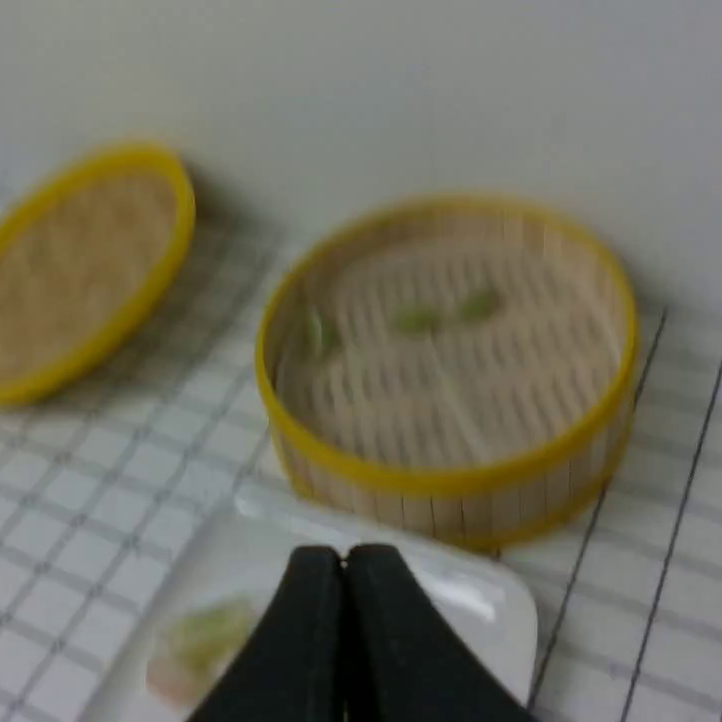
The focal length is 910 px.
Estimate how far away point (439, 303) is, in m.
0.690
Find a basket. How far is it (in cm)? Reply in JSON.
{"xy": [454, 482], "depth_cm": 53.9}
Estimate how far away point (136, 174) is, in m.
0.833
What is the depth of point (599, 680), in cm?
50.7
